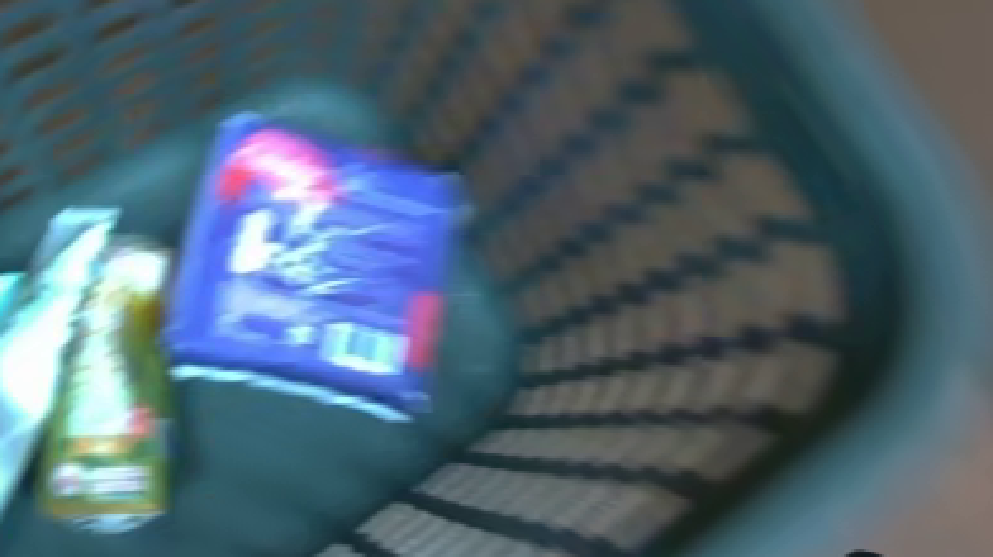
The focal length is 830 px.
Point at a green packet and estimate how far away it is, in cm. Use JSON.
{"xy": [105, 462], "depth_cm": 36.6}
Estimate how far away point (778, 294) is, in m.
0.266
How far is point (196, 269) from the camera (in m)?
0.388
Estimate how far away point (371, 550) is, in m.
0.370
